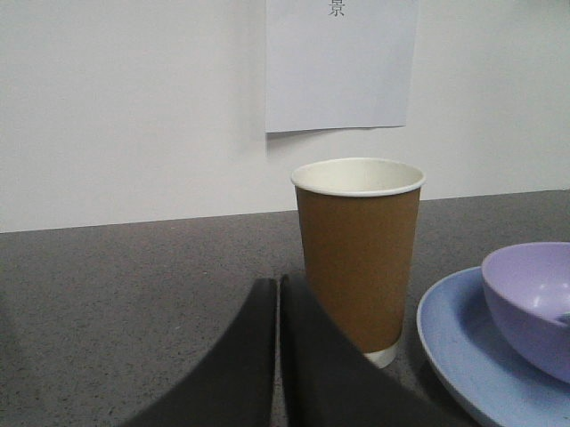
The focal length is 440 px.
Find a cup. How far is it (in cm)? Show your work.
Pixel: (359, 259)
Endpoints: (302, 251), (410, 267)
Size in the image = sqrt((410 - 302)^2 + (267 - 251)^2) = 109 px
True size ≈ 6.9 cm
Depth = focal length * true size / size in the image = 440 * 6.9 / 109 = 27.9 cm
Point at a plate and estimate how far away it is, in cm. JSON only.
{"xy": [446, 338], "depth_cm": 29.8}
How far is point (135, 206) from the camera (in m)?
0.616
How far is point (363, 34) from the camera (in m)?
0.573
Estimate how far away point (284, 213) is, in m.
0.626
